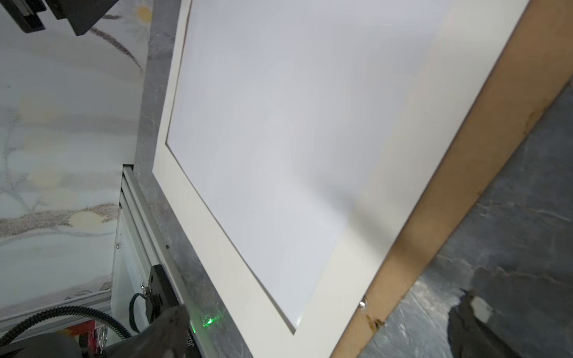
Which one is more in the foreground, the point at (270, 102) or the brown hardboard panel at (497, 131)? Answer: the brown hardboard panel at (497, 131)
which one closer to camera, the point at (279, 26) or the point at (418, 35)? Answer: the point at (418, 35)
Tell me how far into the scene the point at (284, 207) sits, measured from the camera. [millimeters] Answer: around 167 millimetres
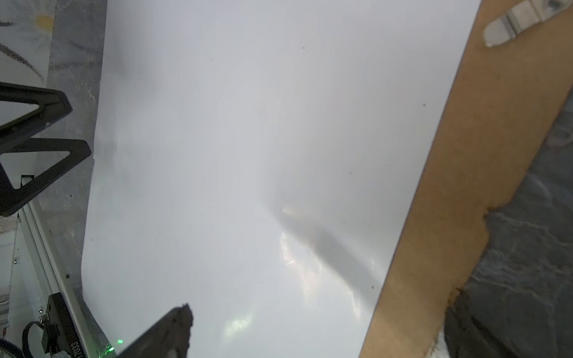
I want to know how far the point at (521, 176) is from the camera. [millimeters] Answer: around 76 millimetres
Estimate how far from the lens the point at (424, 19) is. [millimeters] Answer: around 88 millimetres
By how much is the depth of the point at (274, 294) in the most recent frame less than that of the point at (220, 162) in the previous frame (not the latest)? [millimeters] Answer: 87 millimetres
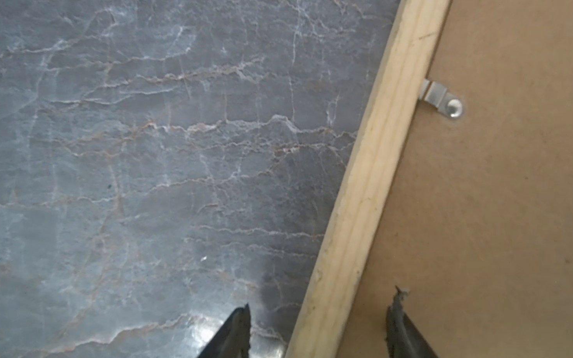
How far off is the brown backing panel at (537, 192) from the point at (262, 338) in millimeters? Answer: around 120 millimetres
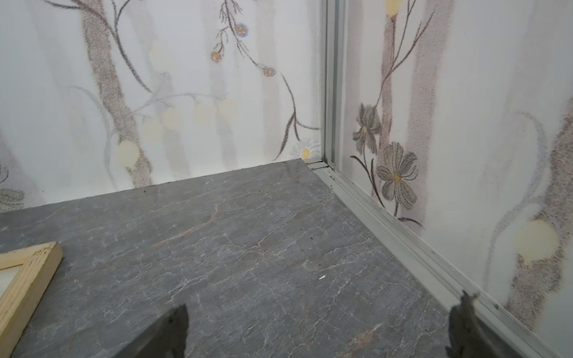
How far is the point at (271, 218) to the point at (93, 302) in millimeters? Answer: around 209 millimetres
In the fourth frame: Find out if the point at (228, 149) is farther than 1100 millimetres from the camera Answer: no
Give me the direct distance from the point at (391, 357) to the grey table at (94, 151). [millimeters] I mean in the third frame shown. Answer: around 139 millimetres
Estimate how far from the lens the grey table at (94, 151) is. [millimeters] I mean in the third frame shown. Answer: around 122 millimetres
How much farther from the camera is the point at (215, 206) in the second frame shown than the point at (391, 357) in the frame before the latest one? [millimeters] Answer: 81 millimetres
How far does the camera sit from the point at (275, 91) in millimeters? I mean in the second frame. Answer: around 132 millimetres
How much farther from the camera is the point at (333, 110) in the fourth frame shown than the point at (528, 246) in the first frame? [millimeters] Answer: 486 millimetres
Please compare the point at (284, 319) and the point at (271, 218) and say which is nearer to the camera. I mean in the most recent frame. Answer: the point at (284, 319)
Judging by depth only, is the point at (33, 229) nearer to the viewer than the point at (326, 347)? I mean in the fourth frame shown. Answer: no
